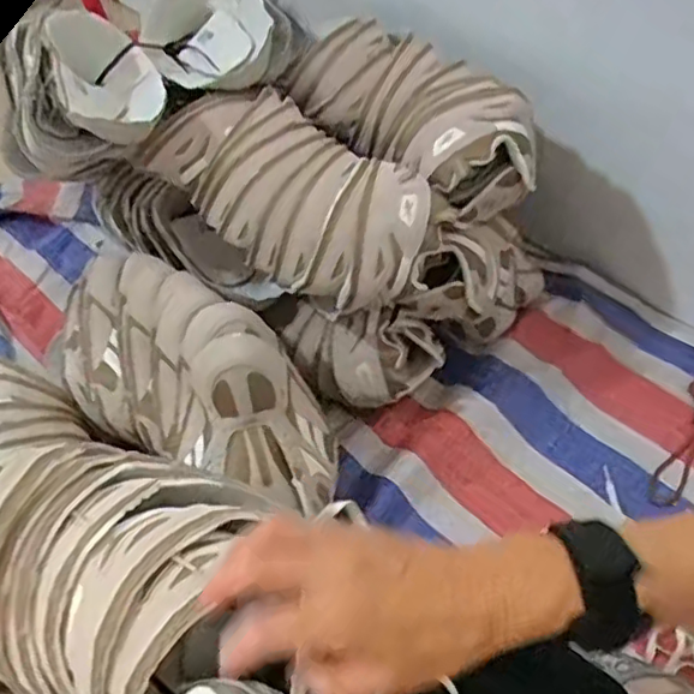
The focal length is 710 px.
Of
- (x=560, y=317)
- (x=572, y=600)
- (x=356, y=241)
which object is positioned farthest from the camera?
(x=560, y=317)

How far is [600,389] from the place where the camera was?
2.935 ft

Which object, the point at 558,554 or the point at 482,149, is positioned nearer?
the point at 558,554

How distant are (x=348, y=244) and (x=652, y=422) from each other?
0.445 meters

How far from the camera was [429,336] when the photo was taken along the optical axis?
86.3 cm

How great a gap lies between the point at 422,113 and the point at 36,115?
0.437 m

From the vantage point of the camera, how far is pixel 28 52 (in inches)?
31.74

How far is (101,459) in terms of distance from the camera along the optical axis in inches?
19.94

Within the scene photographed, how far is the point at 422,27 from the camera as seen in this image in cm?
119.1

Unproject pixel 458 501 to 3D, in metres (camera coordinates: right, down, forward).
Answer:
(0.128, 0.177, 0.821)

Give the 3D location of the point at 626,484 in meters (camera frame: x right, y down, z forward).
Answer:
(0.325, 0.160, 0.832)

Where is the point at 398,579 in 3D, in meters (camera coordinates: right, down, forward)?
(0.023, 0.103, 0.315)

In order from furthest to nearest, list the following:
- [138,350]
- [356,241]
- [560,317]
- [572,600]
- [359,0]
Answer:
[359,0] → [560,317] → [138,350] → [356,241] → [572,600]

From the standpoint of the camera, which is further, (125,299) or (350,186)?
(125,299)

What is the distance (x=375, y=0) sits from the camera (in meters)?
1.204

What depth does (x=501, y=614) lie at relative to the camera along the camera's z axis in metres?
0.307

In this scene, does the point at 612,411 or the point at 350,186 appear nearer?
the point at 350,186

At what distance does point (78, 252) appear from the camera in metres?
1.181

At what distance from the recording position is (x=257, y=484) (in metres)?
0.719

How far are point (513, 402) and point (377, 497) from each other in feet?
0.677

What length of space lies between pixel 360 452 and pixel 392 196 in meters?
0.321

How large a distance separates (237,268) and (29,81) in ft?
1.036

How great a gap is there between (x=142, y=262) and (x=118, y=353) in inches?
4.36
